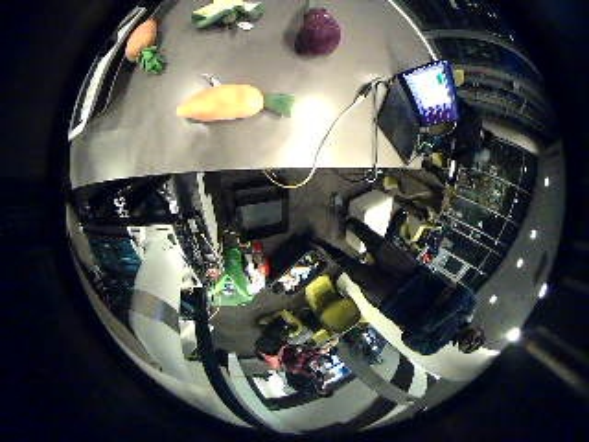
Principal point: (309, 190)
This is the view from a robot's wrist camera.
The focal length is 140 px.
Query: Distance of pixel (424,91) from the lens? Measure in m. Leave out the unit.
Result: 0.40
Query: I'm wondering how far pixel (286,302) is from pixel (424,91). Measure in m. Leave out the unit.
Result: 2.67
Query: Please report the distance between the lens and pixel (404,214). Measure in m. Leave out the unit.
Result: 2.29
